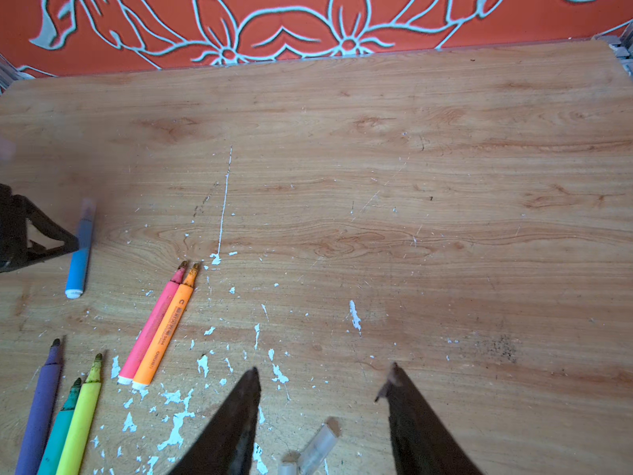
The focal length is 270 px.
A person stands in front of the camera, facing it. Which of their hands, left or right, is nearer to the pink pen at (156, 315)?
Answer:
right
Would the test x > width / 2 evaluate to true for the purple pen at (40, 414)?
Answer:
no
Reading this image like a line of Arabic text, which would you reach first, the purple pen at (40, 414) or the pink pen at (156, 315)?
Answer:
the pink pen
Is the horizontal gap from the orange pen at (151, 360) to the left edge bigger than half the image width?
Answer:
no
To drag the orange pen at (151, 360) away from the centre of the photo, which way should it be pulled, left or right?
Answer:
left
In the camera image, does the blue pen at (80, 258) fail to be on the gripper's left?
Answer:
no
